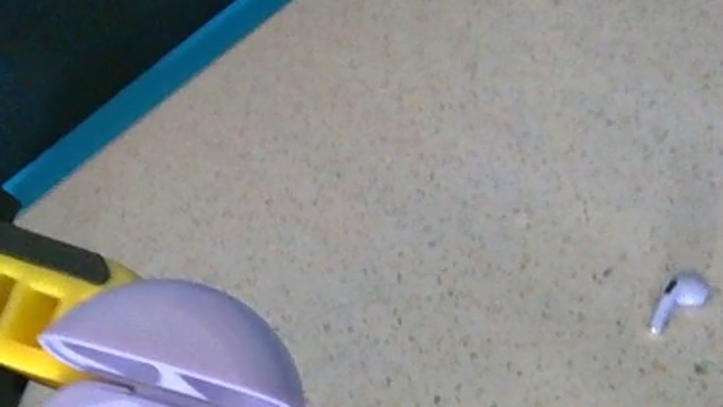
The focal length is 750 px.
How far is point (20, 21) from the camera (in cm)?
64.1
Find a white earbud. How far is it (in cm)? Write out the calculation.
Pixel: (685, 291)
Edge pixels: (654, 312), (704, 280)
Apparent size = sqrt((704 - 654)^2 + (312 - 280)^2) = 59 px
True size: about 2.6 cm
Depth = focal length * true size / apparent size = 750 * 2.6 / 59 = 33.1 cm
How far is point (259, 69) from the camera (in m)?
0.620
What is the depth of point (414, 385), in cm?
37.4
